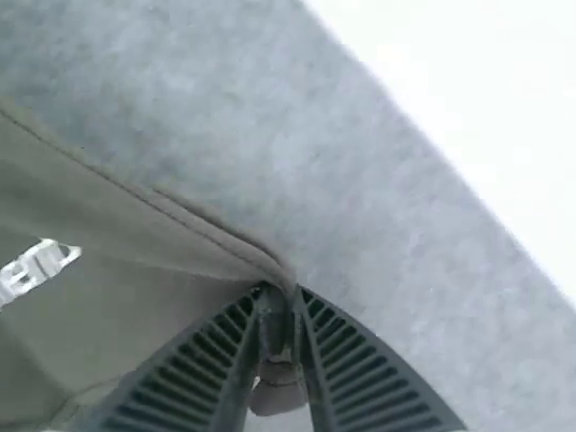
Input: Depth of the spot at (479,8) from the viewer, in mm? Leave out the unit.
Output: 299
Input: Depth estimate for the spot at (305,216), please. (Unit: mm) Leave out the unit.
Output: 334
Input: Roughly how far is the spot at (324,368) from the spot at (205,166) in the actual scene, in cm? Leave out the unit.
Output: 22.0
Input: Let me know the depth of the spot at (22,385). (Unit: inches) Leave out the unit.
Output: 9.2
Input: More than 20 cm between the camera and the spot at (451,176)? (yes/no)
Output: yes
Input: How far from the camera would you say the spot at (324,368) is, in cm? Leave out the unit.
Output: 9.9
